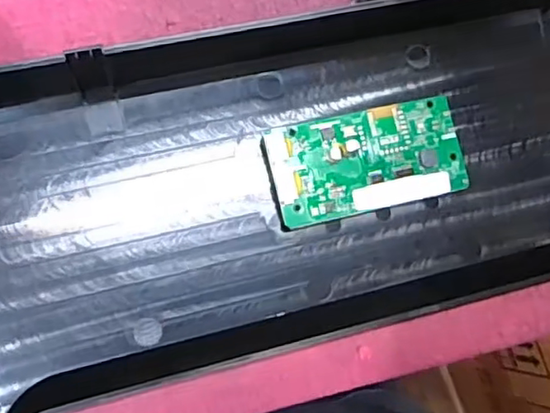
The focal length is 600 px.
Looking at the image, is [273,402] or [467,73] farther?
[467,73]

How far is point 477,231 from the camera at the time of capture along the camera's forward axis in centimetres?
30.2

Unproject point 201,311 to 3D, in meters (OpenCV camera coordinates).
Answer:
(-0.034, 0.049, 0.274)

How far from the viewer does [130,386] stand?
26.8 cm

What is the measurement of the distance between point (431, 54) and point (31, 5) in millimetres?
199

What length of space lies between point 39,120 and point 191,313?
4.43 inches

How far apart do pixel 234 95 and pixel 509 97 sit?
0.144 m

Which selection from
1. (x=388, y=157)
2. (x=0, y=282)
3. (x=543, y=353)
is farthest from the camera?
(x=543, y=353)

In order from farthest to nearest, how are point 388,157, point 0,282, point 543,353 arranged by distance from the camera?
1. point 543,353
2. point 388,157
3. point 0,282

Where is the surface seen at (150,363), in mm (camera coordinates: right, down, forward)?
(-56, 71, 268)

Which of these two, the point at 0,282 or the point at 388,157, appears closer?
the point at 0,282

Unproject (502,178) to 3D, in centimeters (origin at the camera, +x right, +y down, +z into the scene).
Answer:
(11.6, -1.4, 30.7)

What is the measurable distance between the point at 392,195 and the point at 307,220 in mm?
44

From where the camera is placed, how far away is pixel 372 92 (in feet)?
0.992

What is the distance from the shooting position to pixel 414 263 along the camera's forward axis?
29.4 centimetres

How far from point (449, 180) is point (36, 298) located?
0.659 ft

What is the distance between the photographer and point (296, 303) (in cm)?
28.1

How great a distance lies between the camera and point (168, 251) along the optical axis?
0.274m

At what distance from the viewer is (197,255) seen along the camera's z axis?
0.907 feet

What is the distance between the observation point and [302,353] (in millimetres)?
285

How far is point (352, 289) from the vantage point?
11.28 inches

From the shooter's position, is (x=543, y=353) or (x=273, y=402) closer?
(x=273, y=402)

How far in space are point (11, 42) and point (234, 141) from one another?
11.3 cm
